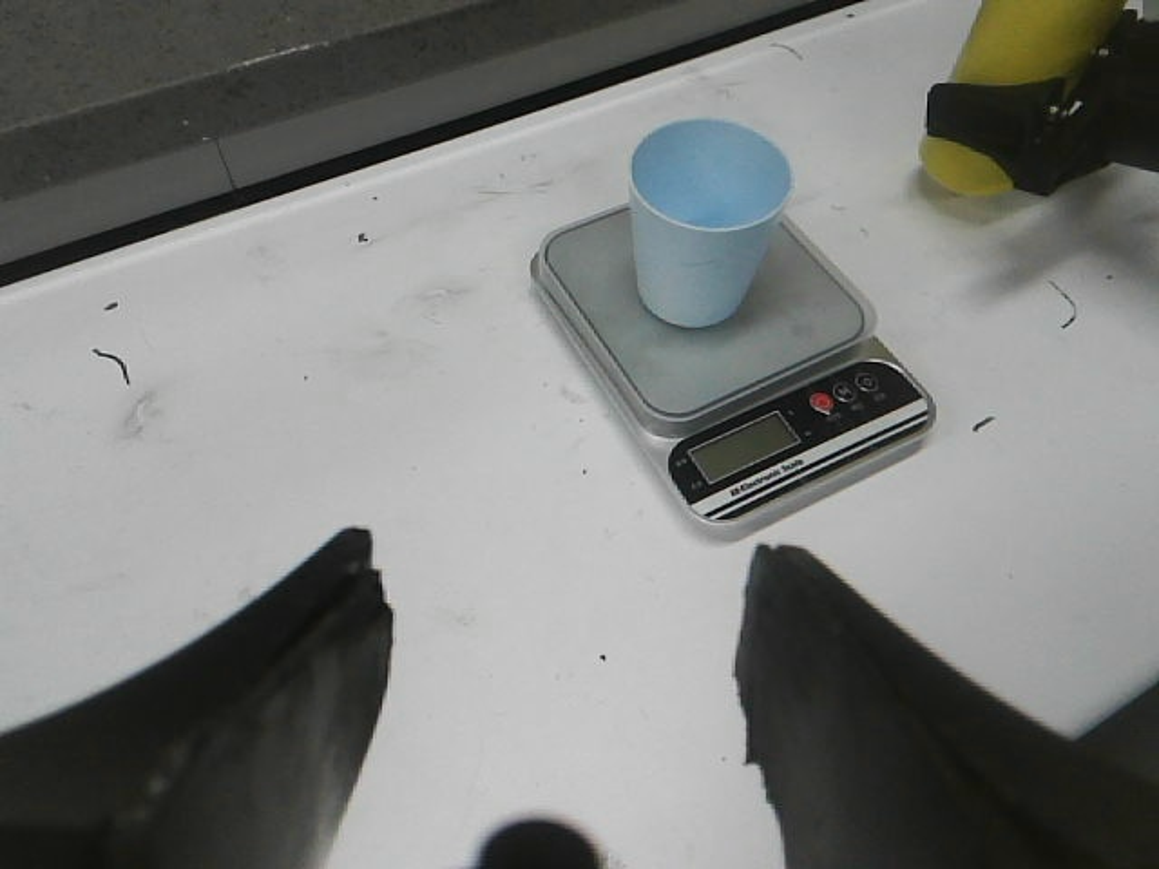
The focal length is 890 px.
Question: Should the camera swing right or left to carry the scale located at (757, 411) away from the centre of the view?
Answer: Left

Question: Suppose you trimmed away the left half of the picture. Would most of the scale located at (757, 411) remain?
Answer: Yes

